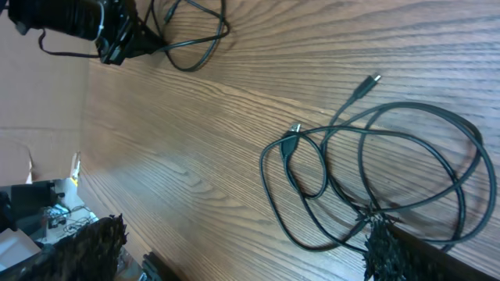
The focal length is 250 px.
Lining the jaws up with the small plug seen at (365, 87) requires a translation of 120 millimeters right and 12 millimeters up.
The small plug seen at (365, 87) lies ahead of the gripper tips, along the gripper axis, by 188 millimeters.
